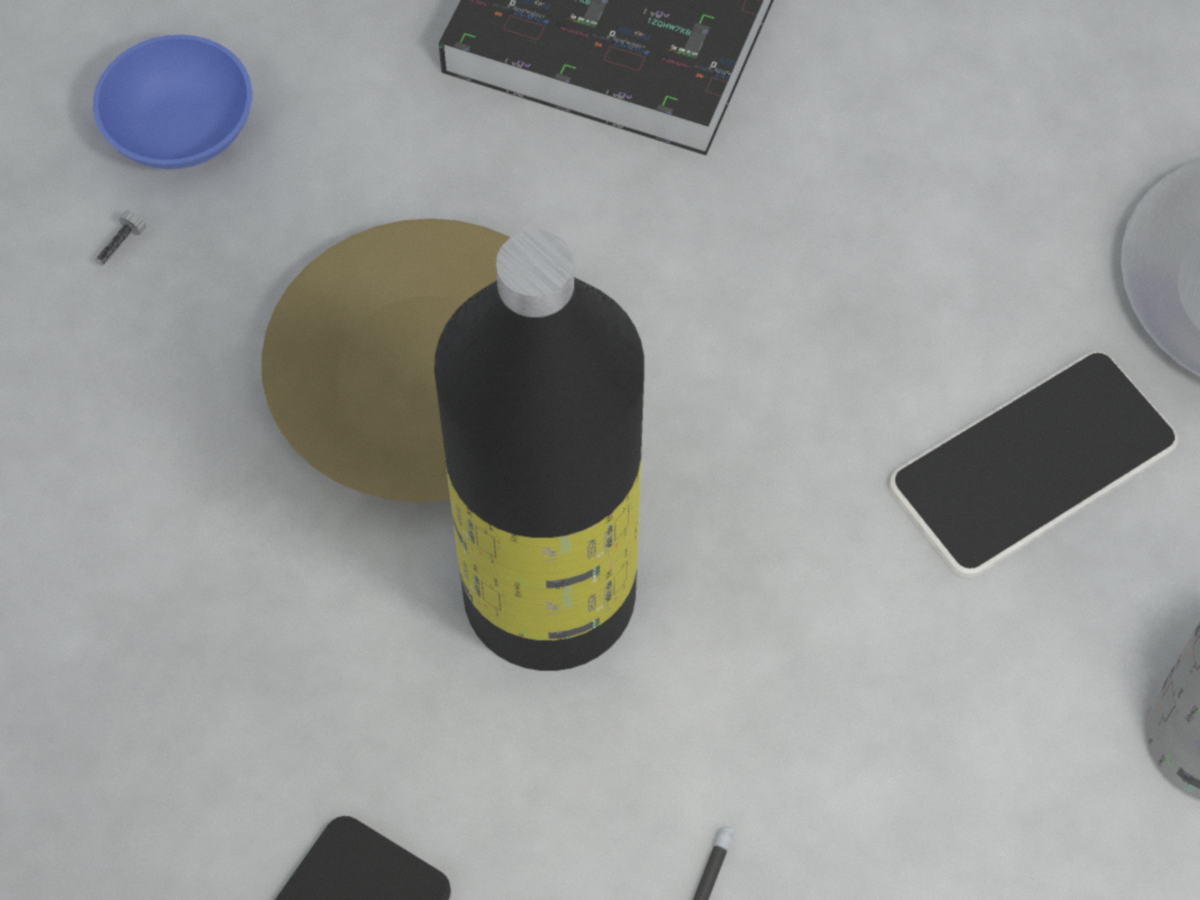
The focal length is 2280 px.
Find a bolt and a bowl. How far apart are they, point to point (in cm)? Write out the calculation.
Bolt: pixel (126, 229), depth ~ 124.4 cm
Bowl: pixel (173, 101), depth ~ 129.0 cm
Offset in the image plane ~ 7.9 cm
Depth offset = 129.0 - 124.4 = 4.6 cm
Total distance = sqrt(offset in the image plane**2 + depth offset**2) = sqrt(7.9**2 + 4.6**2) = 9.1 cm
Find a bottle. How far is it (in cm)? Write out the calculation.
Position in the image: (543, 457)
Opposite edges: (444, 450), (641, 450)
Size in the image = 641 - 444 = 197 px
Actual size ~ 8.5 cm
Depth = focal length * actual size / size in the image = 2280 * 8.5 / 197 = 98.4 cm
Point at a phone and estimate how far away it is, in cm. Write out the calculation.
Position in the image: (1032, 463)
Opposite edges: (999, 406), (1068, 517)
Size in the image = sqrt((1068 - 999)**2 + (517 - 406)**2) = 131 px
Actual size ~ 7.0 cm
Depth = focal length * actual size / size in the image = 2280 * 7.0 / 131 = 121.8 cm
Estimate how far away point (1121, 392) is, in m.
1.199
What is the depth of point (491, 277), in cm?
122.7
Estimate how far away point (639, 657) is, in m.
1.138
